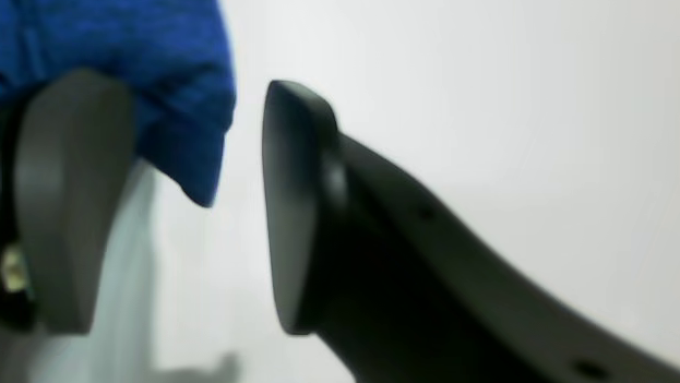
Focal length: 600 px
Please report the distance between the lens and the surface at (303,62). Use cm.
15.5 centimeters.
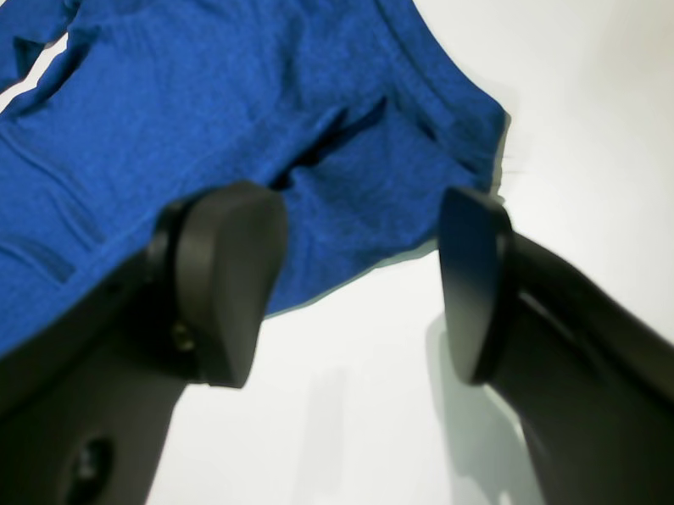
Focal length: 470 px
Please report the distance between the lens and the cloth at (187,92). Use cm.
31.3 centimeters.
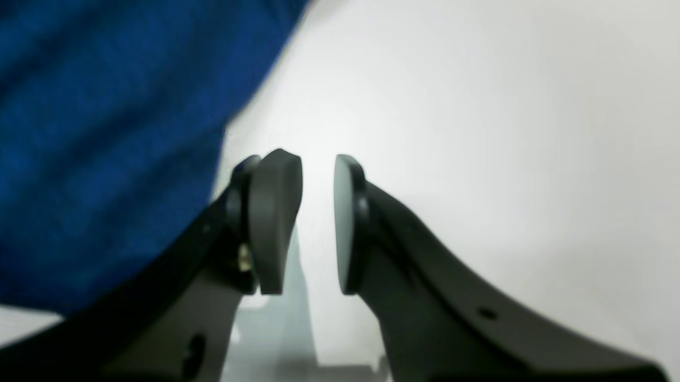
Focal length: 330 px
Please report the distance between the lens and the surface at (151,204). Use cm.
13.9 centimeters.
